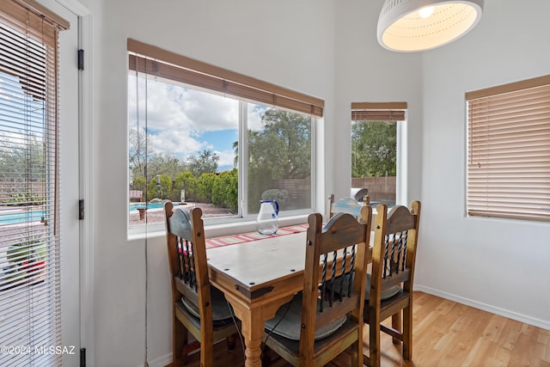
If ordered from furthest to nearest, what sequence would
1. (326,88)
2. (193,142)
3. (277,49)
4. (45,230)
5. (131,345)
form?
1. (326,88)
2. (277,49)
3. (193,142)
4. (131,345)
5. (45,230)

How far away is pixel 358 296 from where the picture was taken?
123cm

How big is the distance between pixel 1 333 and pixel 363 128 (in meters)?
2.94

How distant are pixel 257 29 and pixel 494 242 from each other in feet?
9.04

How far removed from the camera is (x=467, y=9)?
3.91 feet

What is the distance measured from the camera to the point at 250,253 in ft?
4.71

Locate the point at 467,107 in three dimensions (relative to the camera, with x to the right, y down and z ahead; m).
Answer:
(1.83, -0.73, 2.42)

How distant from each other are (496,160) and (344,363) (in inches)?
84.7

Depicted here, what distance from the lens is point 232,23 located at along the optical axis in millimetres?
1910

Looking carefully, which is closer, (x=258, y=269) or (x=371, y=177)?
(x=258, y=269)

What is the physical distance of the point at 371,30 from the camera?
2670 millimetres

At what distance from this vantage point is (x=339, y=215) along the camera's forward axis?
1078 millimetres

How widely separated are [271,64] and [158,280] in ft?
6.05

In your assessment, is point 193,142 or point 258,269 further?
point 193,142

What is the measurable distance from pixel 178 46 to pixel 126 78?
400 millimetres

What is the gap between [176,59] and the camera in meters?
1.62

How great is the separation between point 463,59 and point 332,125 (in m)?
1.34

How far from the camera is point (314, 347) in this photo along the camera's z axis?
109 cm

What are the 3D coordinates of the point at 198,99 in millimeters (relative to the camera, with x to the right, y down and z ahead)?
(-569, -623, 1888)

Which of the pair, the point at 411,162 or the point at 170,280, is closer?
the point at 170,280

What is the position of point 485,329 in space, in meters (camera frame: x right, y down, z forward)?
(1.66, 1.15, 2.01)

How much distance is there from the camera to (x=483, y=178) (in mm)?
2352

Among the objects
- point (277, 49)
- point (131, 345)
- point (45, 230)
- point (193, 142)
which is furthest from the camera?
point (277, 49)
